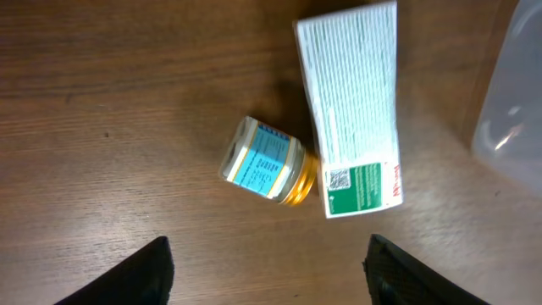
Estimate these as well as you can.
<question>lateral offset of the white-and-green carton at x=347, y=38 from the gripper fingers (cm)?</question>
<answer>right: 4.0 cm</answer>
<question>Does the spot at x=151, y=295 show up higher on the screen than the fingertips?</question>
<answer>no</answer>
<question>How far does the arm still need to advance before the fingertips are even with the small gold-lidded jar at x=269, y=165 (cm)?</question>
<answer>6.4 cm</answer>
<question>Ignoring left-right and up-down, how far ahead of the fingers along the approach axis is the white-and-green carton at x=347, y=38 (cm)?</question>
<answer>8.3 cm</answer>
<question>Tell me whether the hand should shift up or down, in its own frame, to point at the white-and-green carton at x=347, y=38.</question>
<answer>up</answer>
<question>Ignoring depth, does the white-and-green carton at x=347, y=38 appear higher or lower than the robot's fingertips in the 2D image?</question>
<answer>higher</answer>
